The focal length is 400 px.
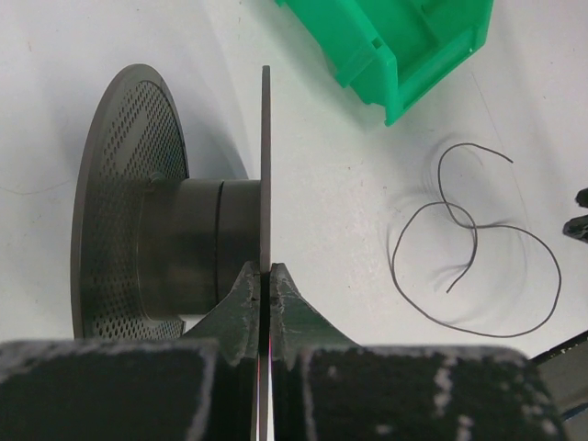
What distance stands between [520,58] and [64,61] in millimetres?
420

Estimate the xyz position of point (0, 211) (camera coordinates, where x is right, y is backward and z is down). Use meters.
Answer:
(-0.226, -0.289, -0.007)

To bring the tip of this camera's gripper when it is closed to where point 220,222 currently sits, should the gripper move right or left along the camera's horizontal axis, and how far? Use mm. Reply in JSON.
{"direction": "left", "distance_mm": 25}

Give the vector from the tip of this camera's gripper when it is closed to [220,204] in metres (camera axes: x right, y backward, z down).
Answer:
(-0.027, -0.046, -0.027)

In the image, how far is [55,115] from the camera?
30.0cm

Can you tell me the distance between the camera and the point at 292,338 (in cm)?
7.8

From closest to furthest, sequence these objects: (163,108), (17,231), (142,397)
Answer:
(142,397) < (163,108) < (17,231)

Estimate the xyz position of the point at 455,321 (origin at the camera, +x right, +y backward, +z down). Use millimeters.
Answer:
(150, -377, 94)

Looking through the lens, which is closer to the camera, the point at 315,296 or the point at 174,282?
the point at 174,282

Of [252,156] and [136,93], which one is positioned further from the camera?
[252,156]

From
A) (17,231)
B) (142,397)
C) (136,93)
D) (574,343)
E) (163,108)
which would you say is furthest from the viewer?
(574,343)

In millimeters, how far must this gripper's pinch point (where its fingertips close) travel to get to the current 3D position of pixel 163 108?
125

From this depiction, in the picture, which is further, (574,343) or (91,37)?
(574,343)

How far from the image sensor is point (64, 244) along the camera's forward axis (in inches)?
11.78

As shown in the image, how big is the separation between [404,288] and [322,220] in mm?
100

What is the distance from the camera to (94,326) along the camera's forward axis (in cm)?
14.4

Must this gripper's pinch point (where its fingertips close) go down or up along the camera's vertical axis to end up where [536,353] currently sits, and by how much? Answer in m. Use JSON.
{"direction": "down", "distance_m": 0.111}

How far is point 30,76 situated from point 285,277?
0.974 ft

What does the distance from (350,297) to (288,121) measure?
16.3 cm

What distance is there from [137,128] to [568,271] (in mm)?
425

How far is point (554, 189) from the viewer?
0.41 metres

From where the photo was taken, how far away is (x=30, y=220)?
29.4 centimetres

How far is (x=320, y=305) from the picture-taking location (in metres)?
0.35

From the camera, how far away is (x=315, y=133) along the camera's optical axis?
0.35 meters

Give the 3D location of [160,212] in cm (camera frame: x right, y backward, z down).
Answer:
(-6.6, -19.0, -0.4)

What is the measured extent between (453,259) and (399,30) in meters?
0.22

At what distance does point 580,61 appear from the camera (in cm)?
41.8
